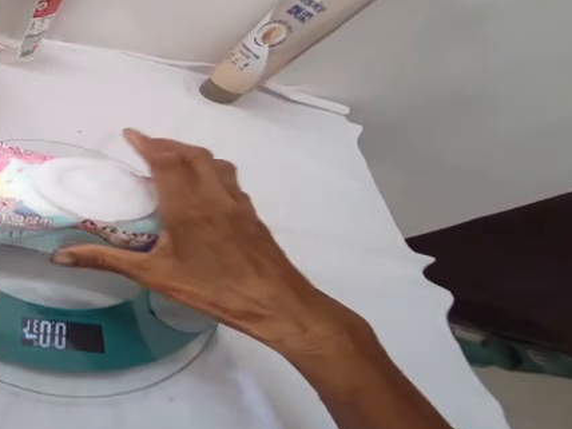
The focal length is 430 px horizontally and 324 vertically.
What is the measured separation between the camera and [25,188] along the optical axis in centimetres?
26.5

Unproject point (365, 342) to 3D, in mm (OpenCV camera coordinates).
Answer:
(31, 80, 299)

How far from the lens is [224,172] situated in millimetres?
335

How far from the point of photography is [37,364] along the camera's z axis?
29.9 centimetres

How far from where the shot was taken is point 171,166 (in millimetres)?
296

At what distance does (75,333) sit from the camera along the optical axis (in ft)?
1.055

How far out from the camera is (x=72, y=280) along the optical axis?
0.364 m

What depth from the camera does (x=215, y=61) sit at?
642 millimetres

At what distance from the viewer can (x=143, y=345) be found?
0.355 meters

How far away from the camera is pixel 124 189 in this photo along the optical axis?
30.3cm
